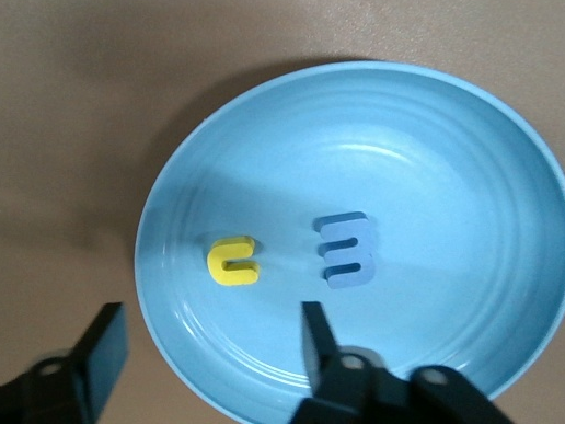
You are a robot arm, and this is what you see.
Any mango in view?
Nope
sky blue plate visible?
Yep
